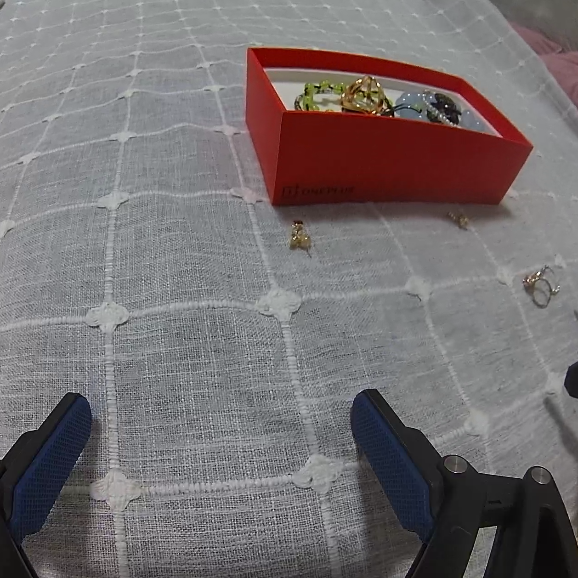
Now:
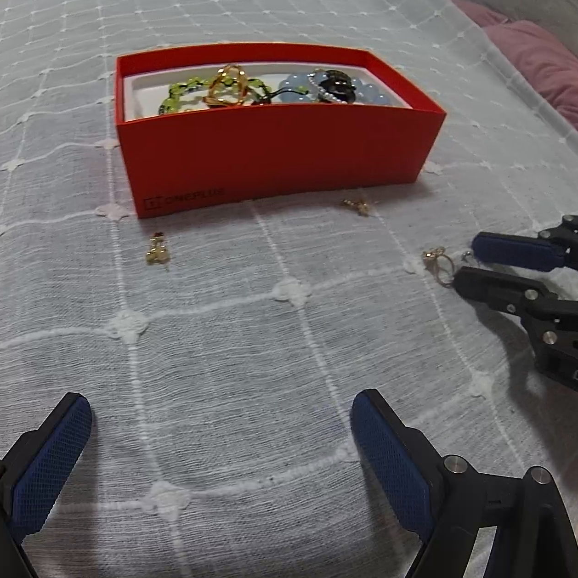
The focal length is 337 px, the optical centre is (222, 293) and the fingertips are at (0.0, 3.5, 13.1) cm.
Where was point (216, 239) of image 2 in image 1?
[351, 233]
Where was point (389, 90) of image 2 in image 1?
[481, 117]
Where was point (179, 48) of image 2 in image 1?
[309, 50]
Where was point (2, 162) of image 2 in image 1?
[109, 133]
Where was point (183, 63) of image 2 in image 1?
[308, 65]
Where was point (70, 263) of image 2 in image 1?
[213, 237]
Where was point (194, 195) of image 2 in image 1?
[328, 190]
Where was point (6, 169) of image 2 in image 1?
[116, 140]
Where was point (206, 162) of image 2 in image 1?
[350, 163]
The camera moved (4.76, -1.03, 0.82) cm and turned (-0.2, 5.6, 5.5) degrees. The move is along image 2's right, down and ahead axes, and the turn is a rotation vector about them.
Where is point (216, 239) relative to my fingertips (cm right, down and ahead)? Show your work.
Same point in image 1: (351, 233)
Lens distortion: too large to triangulate
Estimated depth ≈ 15.2 cm
Right of the camera = (x - centre x) · depth / focal length = (216 - 222) · 15.2 / 337 = -0.3 cm
Down from the camera = (y - centre y) · depth / focal length = (239 - 293) · 15.2 / 337 = -2.4 cm
From the fingertips = (right, down, depth) - fingertips = (-0.3, -2.4, 15.2) - (0.0, 3.5, 13.1) = (-0.3, -5.9, 2.1) cm
Is that point where the fingertips would close? no
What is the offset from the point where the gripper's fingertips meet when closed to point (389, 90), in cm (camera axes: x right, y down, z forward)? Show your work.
Same point in image 1: (481, 117)
Lens distortion: too large to triangulate
Estimated depth ≈ 16.8 cm
Right of the camera ≈ 10.8 cm
Down from the camera ≈ -13.1 cm
From the fingertips = (right, down, depth) - fingertips = (10.8, -13.1, 16.8) - (0.0, 3.5, 13.1) = (10.8, -16.6, 3.7) cm
Is that point where the fingertips would close? no
